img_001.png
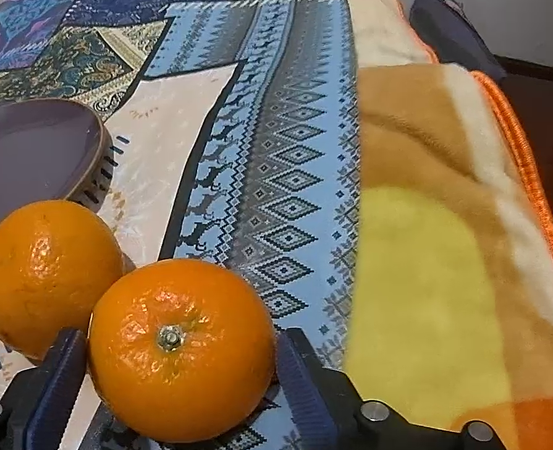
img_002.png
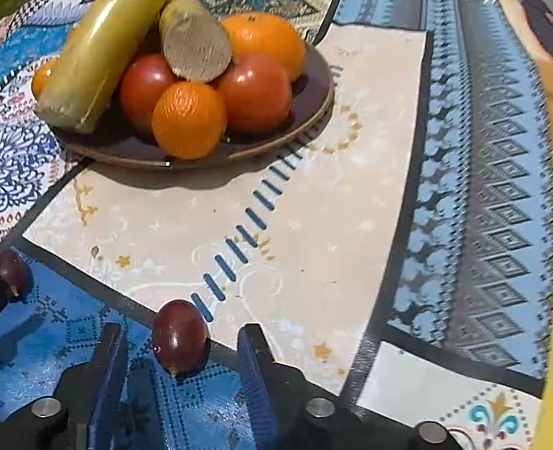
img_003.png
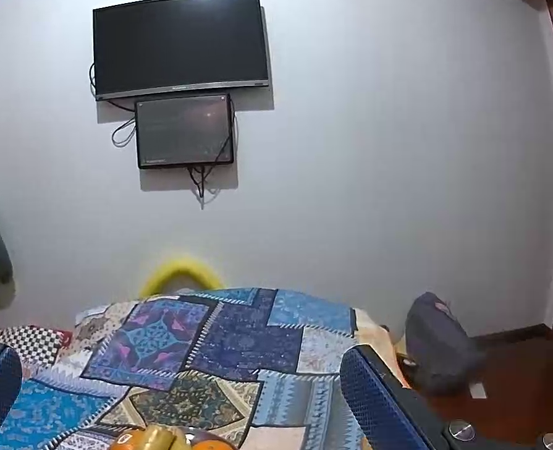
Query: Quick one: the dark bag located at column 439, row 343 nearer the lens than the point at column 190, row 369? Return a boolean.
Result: False
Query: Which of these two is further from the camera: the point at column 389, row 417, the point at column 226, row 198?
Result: The point at column 226, row 198
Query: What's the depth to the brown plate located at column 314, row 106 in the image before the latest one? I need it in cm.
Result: 21.7 cm
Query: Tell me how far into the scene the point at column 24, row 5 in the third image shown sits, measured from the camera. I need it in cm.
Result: 135.8 cm
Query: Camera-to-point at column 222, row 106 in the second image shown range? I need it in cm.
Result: 17.1 cm
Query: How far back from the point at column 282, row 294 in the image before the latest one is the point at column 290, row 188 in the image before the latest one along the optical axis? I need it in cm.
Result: 3.6 cm
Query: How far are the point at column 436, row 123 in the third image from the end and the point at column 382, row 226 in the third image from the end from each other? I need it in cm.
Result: 6.5 cm
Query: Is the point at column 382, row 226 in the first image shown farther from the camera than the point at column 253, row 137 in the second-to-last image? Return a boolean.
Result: False
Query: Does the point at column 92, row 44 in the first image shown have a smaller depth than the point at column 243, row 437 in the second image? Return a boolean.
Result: False
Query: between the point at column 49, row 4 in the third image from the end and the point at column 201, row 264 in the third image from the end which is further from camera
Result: The point at column 49, row 4 in the third image from the end
